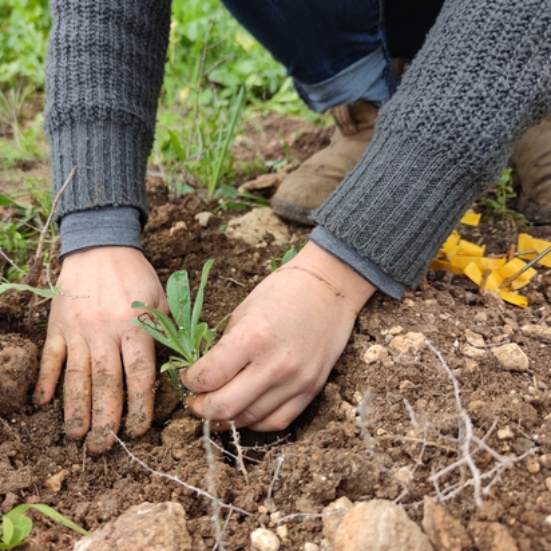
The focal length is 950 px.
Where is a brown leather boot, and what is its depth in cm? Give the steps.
Location: (326, 163)
Opposite edges: (284, 217), (373, 104)
Span in pixels = √((373 − 284)² + (217 − 104)²) = 144 px
Physical span ≈ 15.2 cm
Distance from the camera = focal length × physical span ÷ span in pixels = 950 × 15.2 ÷ 144 = 100.3 cm
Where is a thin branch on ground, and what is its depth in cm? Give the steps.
Location: (470, 452)
Opposite edges: (428, 341), (480, 506)
Span in pixels = √((480 − 428)² + (506 − 341)²) = 173 px
Physical span ≈ 11.4 cm
Distance from the camera = focal length × physical span ÷ span in pixels = 950 × 11.4 ÷ 173 = 62.6 cm
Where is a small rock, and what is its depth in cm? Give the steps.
Location: (380, 538)
Opposite edges: (337, 531), (432, 546)
Span in pixels = √((432 − 337)² + (546 − 531)²) = 96 px
Physical span ≈ 6.1 cm
Distance from the camera = focal length × physical span ÷ span in pixels = 950 × 6.1 ÷ 96 = 60.4 cm
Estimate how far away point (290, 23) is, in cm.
95.1
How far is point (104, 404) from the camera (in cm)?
74.2
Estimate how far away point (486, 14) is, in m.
0.707
